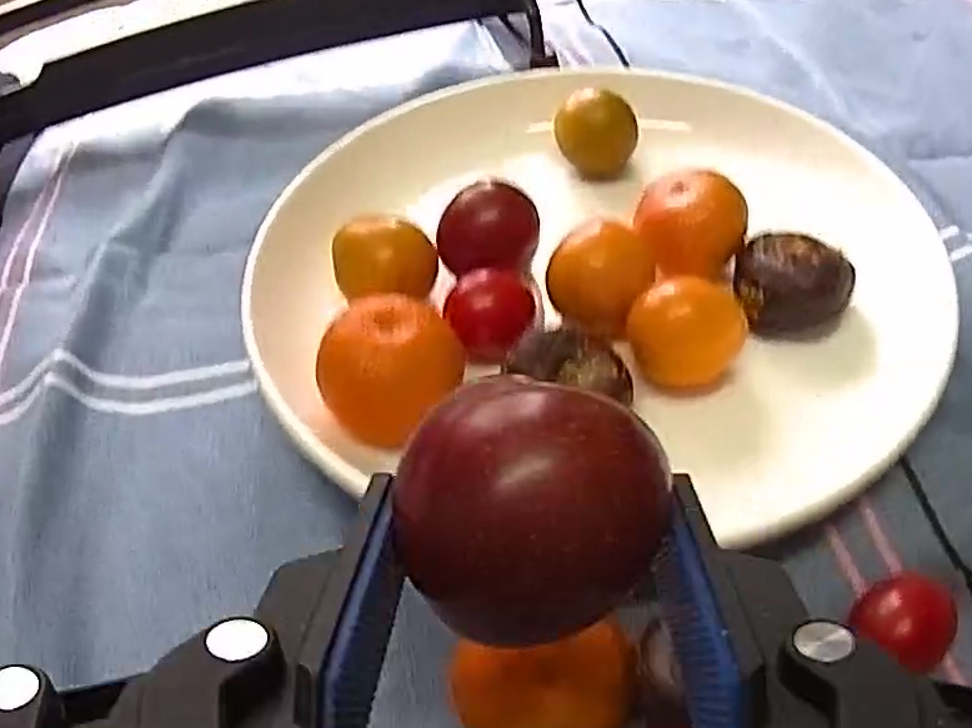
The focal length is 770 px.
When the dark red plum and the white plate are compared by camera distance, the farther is the white plate.
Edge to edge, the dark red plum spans 3.8 centimetres.
